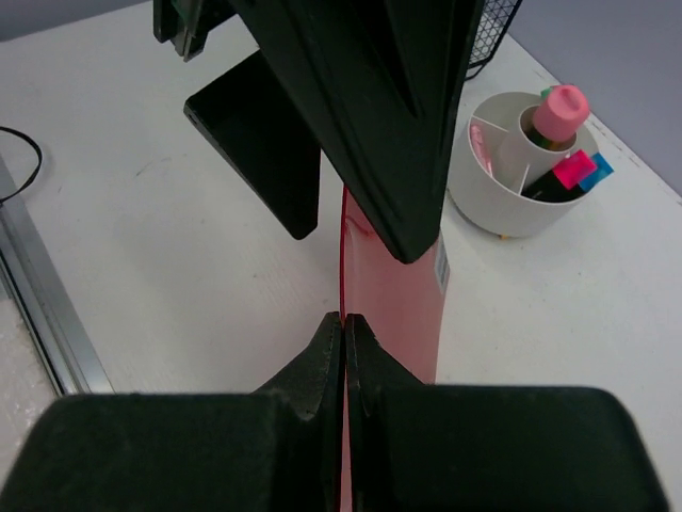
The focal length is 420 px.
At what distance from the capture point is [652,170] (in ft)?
1.862

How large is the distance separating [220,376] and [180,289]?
0.316ft

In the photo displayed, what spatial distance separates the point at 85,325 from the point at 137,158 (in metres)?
0.195

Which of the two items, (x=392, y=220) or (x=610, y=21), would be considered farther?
(x=610, y=21)

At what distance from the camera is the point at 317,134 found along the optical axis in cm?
9.8

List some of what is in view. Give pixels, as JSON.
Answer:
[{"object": "thin red sheet", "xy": [400, 304]}]

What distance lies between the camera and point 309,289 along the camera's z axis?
17.12 inches

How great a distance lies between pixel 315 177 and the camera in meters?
0.195

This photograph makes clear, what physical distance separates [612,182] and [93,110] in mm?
660

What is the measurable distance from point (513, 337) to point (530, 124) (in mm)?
219

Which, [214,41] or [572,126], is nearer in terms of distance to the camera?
[572,126]

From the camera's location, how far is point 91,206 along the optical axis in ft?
1.451

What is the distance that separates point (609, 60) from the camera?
0.551 meters

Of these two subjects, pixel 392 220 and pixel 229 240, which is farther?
pixel 229 240

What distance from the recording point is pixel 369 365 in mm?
95

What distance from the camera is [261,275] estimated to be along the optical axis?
0.434 metres

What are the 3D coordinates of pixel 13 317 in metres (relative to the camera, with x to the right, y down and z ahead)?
(-0.305, 0.053, 0.380)

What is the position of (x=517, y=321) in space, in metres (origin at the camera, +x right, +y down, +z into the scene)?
(0.184, 0.067, 0.450)
